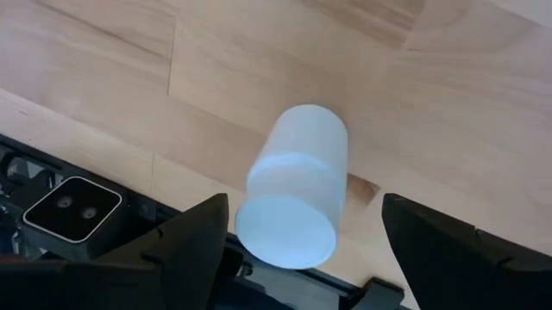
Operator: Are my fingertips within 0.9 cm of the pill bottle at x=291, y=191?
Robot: no
